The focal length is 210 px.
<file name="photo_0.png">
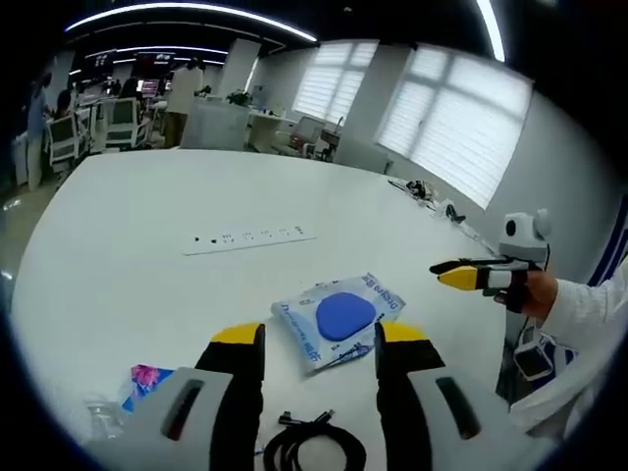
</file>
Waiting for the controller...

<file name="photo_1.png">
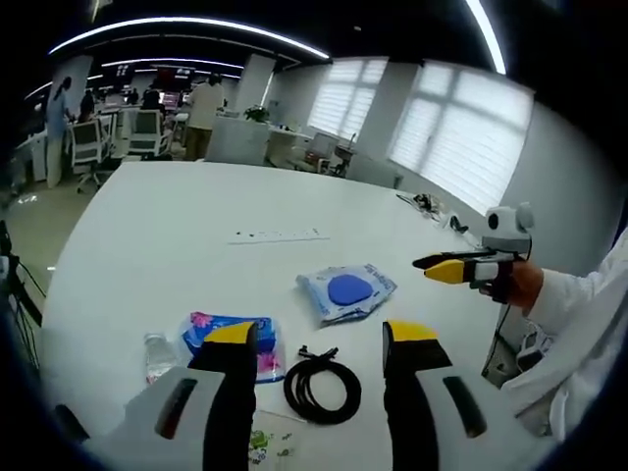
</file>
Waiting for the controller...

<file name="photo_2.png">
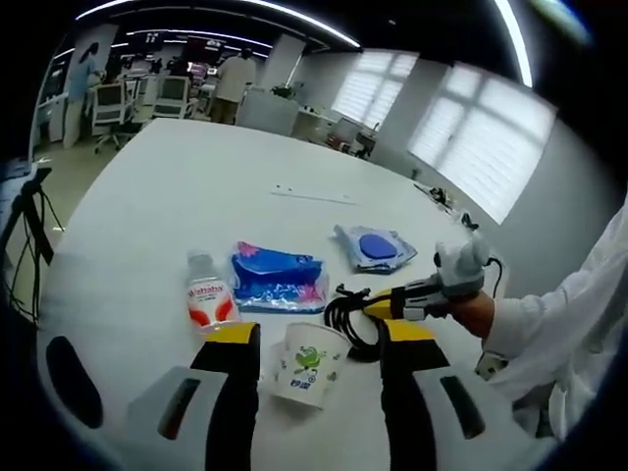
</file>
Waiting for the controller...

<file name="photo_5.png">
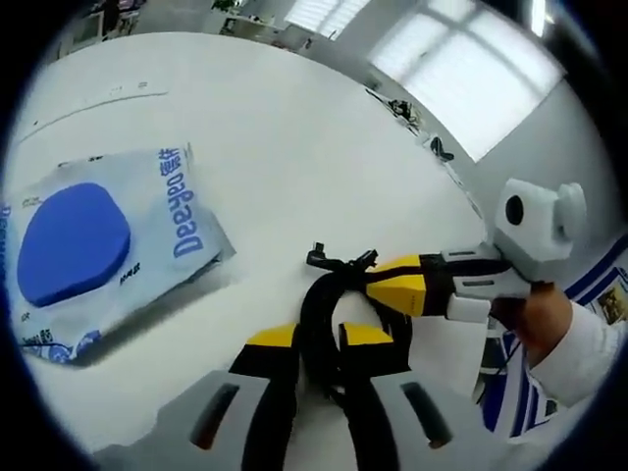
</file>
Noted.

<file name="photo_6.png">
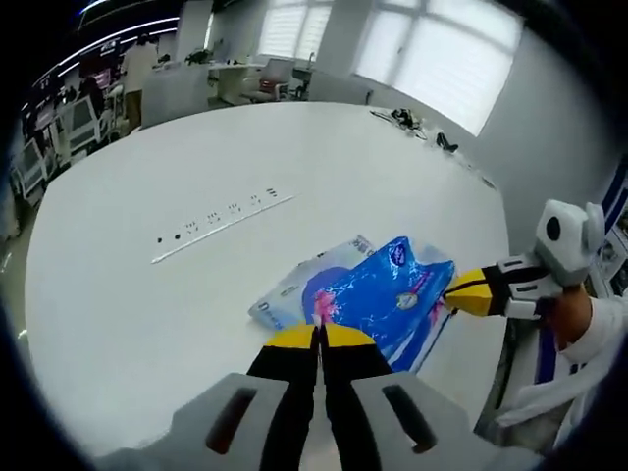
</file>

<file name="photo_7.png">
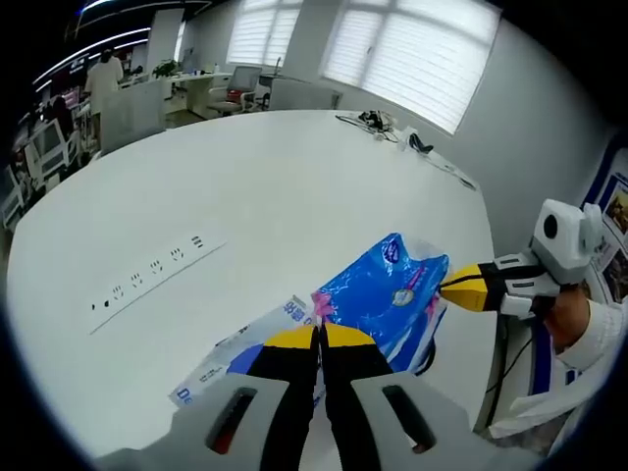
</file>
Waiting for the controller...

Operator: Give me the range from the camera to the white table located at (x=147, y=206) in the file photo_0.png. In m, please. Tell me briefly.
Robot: It's roughly 0.336 m from the lens.
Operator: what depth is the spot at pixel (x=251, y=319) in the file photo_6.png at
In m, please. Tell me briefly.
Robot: 0.234 m.
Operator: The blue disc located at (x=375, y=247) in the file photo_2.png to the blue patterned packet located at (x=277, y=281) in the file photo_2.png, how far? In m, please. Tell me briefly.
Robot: approx 0.255 m
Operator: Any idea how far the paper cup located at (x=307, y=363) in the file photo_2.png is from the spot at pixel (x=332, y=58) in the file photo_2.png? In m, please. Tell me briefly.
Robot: Roughly 6.188 m in a straight line.
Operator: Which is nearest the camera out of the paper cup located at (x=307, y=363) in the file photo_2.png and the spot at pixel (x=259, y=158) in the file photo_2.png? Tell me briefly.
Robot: The paper cup located at (x=307, y=363) in the file photo_2.png is nearer.
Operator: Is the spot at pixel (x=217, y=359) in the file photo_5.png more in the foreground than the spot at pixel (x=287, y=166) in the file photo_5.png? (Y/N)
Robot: Y.
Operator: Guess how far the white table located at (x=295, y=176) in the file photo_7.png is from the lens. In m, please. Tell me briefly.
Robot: I'd say 0.503 m.
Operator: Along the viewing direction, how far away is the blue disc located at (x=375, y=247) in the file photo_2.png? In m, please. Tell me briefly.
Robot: It's roughly 0.449 m from the lens.
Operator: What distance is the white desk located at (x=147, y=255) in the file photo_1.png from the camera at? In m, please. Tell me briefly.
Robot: That's 0.304 m.
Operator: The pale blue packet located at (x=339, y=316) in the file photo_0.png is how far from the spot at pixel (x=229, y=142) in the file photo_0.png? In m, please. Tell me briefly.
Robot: Just about 1.410 m.
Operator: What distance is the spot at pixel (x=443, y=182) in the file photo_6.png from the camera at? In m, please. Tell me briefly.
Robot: Somewhere near 0.700 m.
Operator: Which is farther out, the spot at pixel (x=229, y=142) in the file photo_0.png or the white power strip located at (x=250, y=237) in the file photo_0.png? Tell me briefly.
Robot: The spot at pixel (x=229, y=142) in the file photo_0.png is the more distant one.
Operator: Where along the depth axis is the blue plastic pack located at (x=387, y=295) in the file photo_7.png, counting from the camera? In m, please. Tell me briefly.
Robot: 0.137 m, roughly.
